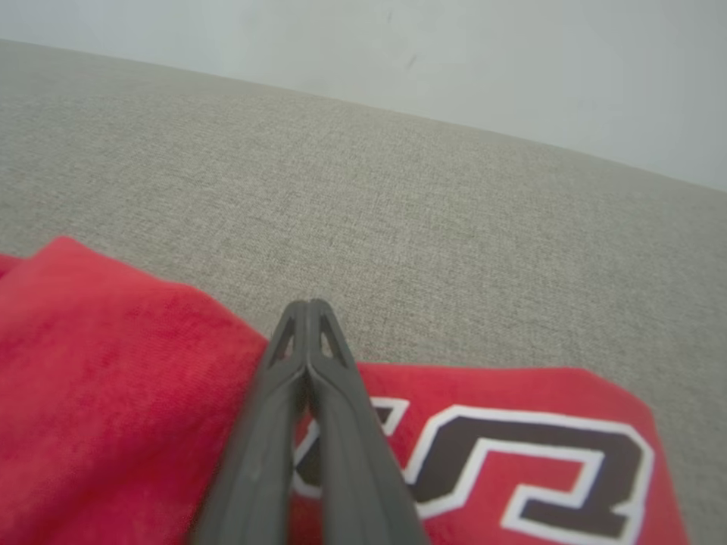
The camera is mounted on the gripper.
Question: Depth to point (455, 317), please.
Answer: 12.9 cm

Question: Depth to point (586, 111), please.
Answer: 39.8 cm

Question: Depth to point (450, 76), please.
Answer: 40.4 cm

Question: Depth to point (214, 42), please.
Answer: 42.8 cm

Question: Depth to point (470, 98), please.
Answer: 41.3 cm

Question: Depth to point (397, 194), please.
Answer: 18.0 cm

